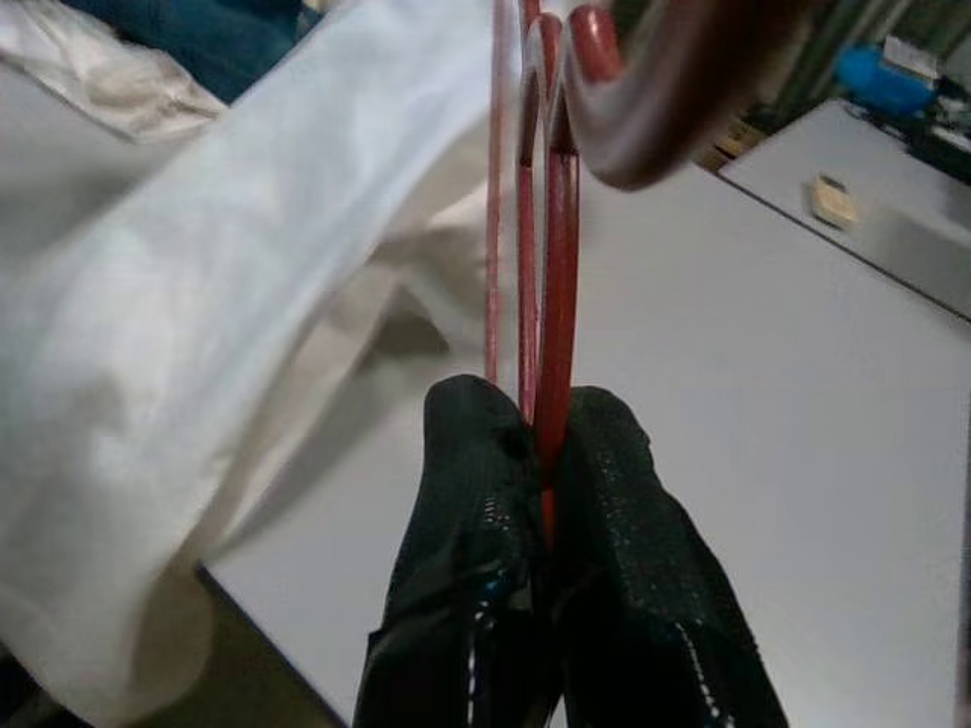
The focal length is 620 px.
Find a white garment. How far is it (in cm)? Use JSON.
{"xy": [129, 87], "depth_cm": 50.5}
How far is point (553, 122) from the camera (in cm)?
7.5
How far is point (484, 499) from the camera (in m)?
0.06
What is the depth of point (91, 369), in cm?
24.3
